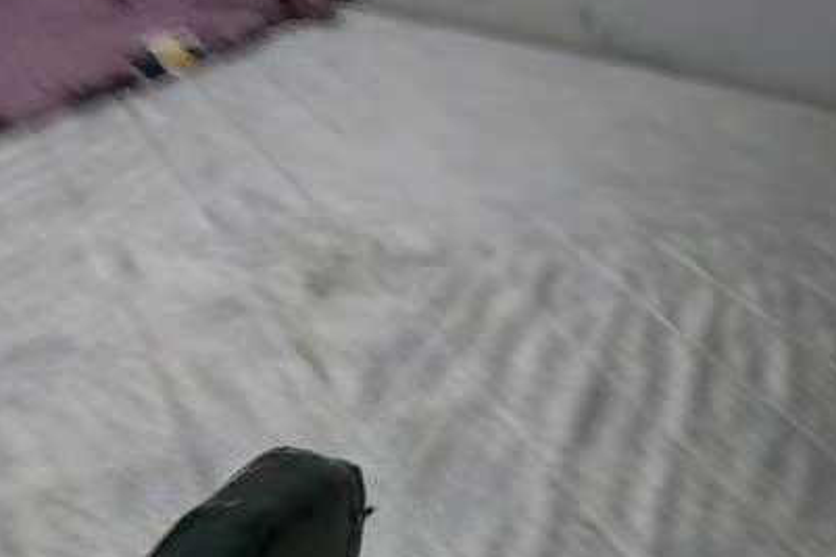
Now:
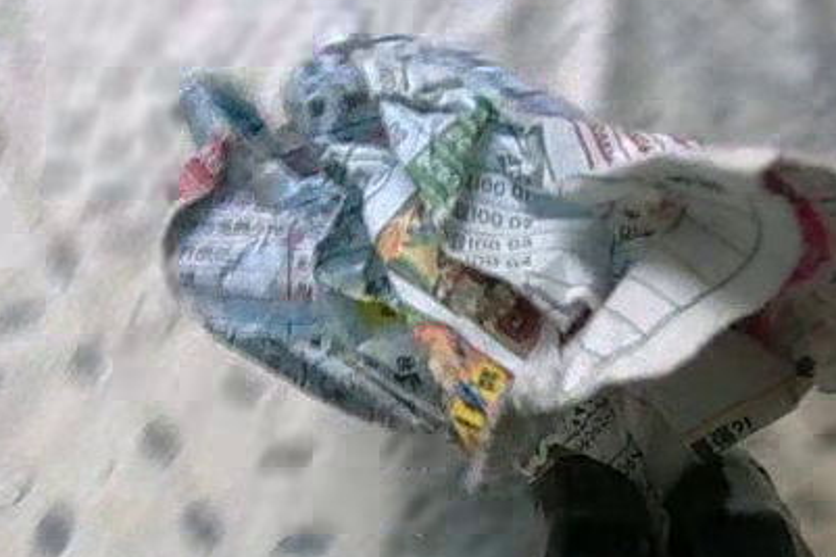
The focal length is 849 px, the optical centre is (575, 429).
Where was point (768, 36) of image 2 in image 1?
[632, 546]
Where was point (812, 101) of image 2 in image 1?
out of view
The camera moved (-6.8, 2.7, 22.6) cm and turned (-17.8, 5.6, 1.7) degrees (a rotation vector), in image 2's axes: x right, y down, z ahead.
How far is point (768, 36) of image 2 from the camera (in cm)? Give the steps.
Match in image 1: (632, 546)
Lens distortion: small
Corrected for the turn = (632, 546) rotated by (17.8, -5.6, -1.7) degrees = (548, 279)
Disparity in y = 279 - 36 = 243 px
Pixels from centre = 279 - 429 = -150 px
Depth = (focal length · move down - pixels from centre · move ahead) / disparity = (849 · 2.7 - (-150) · 22.6) / 243 = (2292.3 - (-3390)) / 243 = 5682.3 / 243 = 23.4 cm
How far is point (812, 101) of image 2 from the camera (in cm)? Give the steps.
Match in image 1: out of view, so can't triangulate
Estimated depth ≈ 21.8 cm
